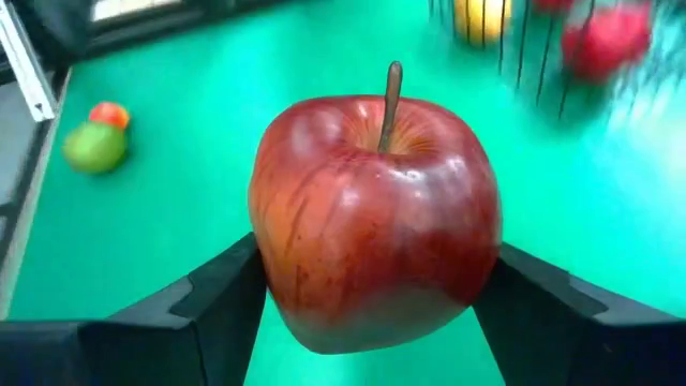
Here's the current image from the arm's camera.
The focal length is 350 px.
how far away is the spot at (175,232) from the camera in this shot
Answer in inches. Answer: Maybe 12.0 inches.
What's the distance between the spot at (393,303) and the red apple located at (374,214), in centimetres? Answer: Best guess: 2.2 centimetres.
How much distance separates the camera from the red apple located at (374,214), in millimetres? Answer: 70 millimetres or so.
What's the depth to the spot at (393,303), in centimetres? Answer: The camera is 7.7 centimetres from the spot at (393,303).
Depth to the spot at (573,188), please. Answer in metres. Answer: It's about 0.279 metres away.
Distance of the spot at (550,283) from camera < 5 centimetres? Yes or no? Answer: No
